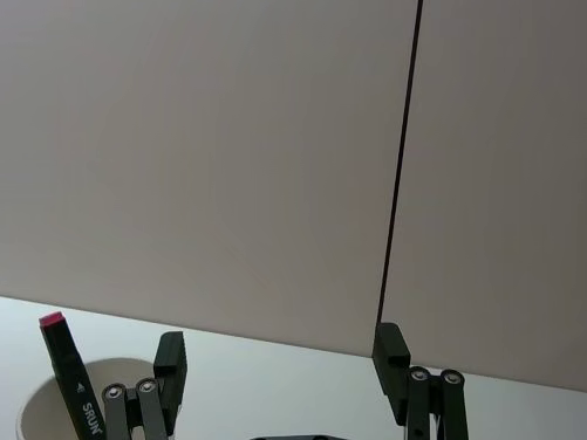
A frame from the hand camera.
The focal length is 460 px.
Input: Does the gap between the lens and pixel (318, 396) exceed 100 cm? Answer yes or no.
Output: No
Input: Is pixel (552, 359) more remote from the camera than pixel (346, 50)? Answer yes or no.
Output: Yes
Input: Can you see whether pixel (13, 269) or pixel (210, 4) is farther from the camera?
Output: Pixel (13, 269)
